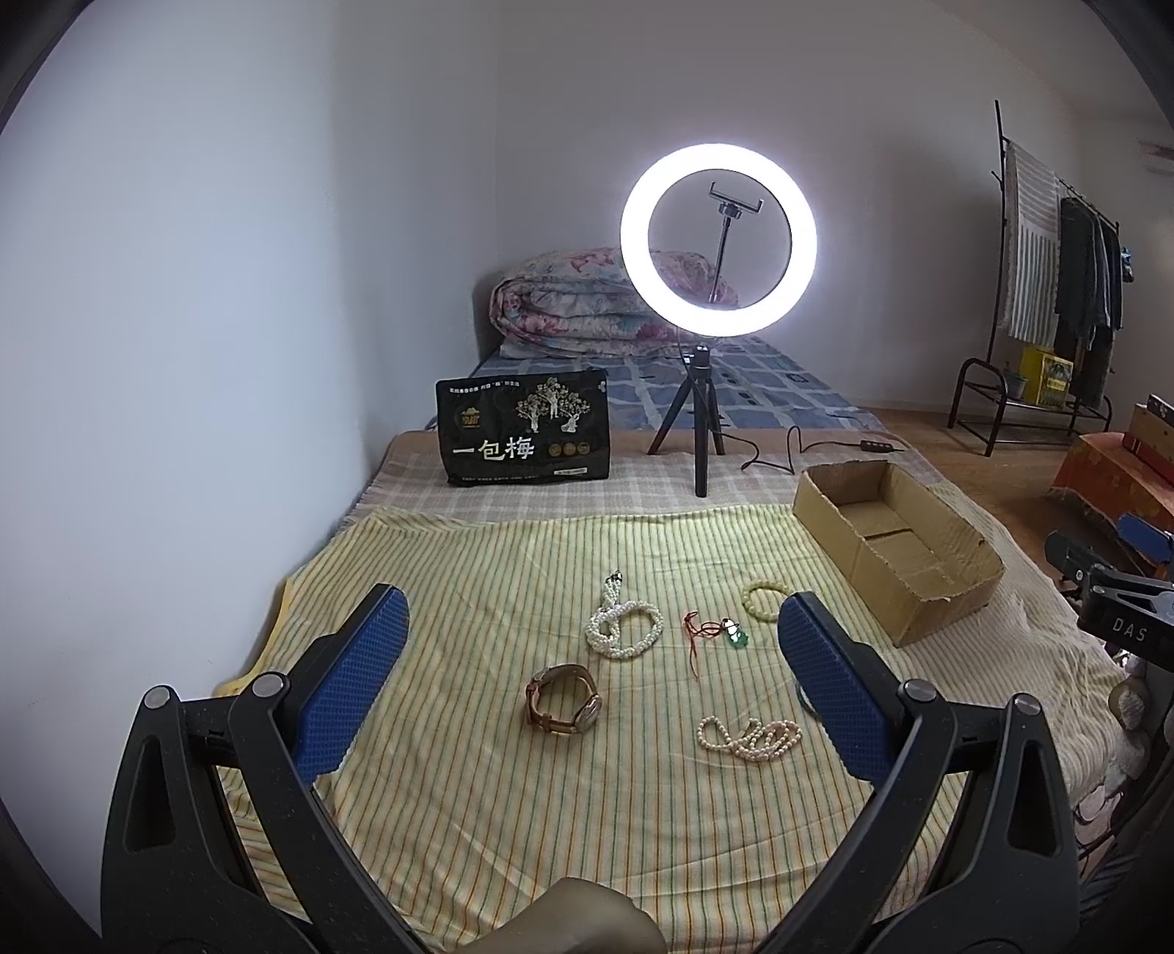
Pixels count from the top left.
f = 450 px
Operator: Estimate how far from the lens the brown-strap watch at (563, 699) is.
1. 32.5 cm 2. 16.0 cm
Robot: 1
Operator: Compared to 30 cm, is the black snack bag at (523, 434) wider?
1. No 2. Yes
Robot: 1
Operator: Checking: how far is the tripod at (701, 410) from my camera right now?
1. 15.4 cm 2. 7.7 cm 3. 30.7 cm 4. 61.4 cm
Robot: 4
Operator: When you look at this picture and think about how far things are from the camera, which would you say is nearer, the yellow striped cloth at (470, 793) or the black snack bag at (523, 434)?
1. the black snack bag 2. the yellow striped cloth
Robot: 2
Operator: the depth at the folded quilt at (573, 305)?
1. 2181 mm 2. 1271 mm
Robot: 2
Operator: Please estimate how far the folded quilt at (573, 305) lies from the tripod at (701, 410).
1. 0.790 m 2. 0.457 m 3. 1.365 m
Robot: 1
